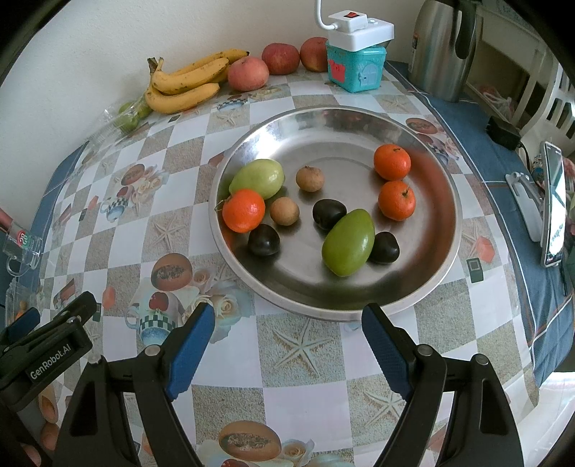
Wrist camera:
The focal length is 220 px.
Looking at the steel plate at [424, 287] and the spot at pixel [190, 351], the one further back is the steel plate at [424, 287].
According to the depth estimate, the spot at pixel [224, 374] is 6.2 in from the camera.
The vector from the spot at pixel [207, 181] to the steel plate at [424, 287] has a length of 9.6 in.
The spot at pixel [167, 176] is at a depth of 10.1 in.
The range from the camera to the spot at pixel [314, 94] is 11.3 in.
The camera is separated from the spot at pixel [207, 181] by 9.5 in.
